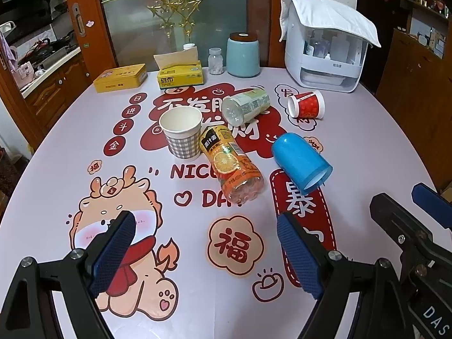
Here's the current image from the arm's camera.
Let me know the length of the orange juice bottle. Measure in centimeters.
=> ~13.5 centimeters.
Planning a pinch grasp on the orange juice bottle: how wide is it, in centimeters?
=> ~5.4 centimeters.
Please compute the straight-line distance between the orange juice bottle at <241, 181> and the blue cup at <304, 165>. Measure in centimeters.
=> ~10.8 centimeters.
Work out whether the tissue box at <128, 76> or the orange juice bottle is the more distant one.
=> The tissue box.
